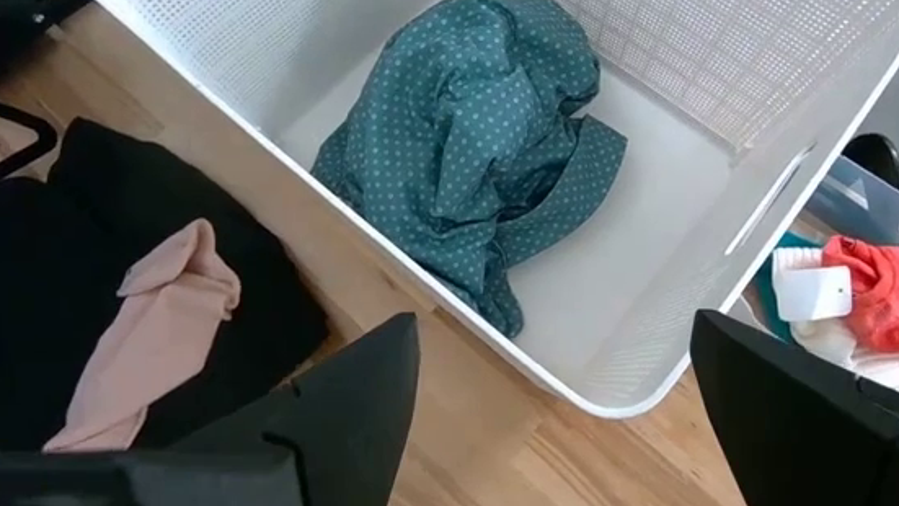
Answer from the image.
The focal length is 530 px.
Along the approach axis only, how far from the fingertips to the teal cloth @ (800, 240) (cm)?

29.7 cm

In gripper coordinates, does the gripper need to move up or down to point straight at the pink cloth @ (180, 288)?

Down

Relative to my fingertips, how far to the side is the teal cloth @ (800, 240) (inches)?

8.5 in right

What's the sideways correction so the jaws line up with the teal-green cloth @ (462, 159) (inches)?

1.7 in left

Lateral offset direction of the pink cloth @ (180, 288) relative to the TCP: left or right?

Left

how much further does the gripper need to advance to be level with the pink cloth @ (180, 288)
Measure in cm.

22.2 cm

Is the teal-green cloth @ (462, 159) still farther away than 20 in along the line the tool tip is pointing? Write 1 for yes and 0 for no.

0

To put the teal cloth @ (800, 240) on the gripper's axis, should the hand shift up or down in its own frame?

Down

